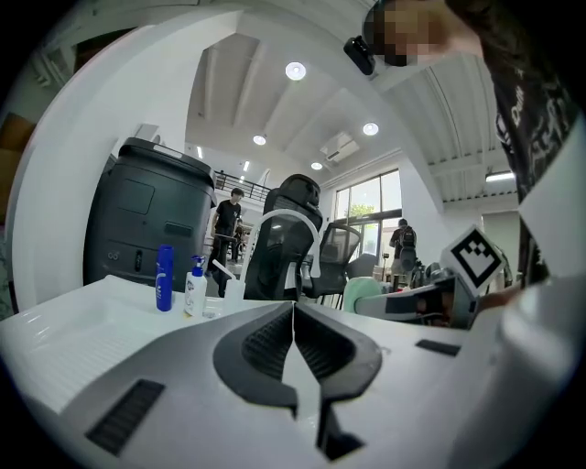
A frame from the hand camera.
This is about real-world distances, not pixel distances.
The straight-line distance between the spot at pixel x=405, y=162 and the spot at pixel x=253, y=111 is 5.70m.
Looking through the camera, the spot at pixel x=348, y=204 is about 6.16m away.
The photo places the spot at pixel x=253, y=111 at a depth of 3.86m.
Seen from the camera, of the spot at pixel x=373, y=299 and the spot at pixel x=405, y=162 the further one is the spot at pixel x=405, y=162.
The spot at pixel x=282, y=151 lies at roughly 5.65m from the camera.
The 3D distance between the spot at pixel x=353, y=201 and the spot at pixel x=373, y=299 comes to 6.57m.
